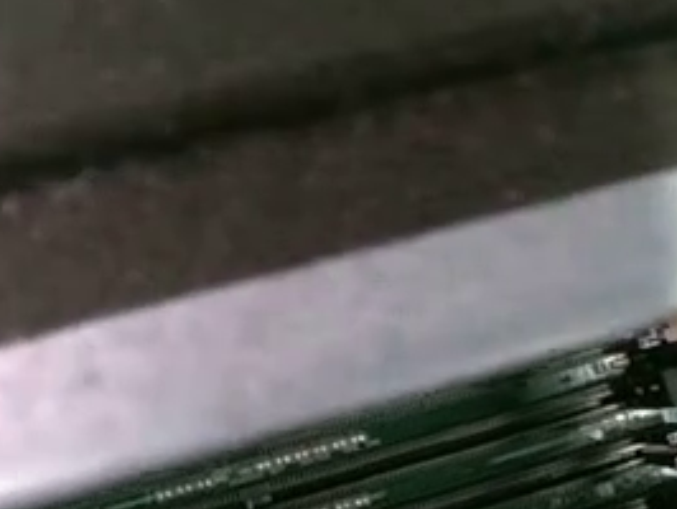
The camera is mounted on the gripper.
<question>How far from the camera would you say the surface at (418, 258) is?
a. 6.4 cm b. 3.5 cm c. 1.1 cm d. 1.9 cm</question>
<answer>b. 3.5 cm</answer>
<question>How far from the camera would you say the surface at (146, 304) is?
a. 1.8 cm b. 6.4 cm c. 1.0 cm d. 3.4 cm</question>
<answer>d. 3.4 cm</answer>
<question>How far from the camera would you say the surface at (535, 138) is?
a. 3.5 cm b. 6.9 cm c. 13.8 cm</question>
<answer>a. 3.5 cm</answer>
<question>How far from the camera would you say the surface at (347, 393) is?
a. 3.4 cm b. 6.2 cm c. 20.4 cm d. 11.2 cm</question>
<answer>a. 3.4 cm</answer>
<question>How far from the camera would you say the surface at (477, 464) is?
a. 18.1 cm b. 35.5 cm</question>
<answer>a. 18.1 cm</answer>
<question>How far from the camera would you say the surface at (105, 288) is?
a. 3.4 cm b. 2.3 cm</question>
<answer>a. 3.4 cm</answer>
